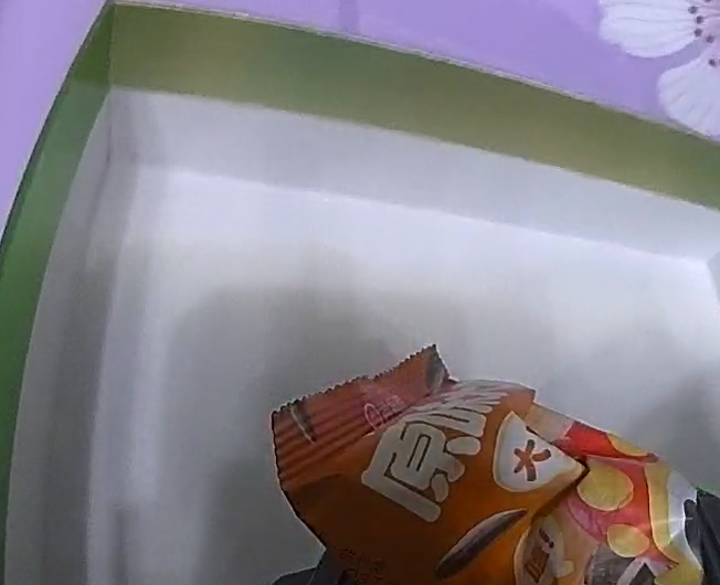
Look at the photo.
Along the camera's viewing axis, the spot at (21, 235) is 14 cm out.
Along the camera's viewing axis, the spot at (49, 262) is 16 cm out.
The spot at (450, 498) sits 9 cm from the camera.
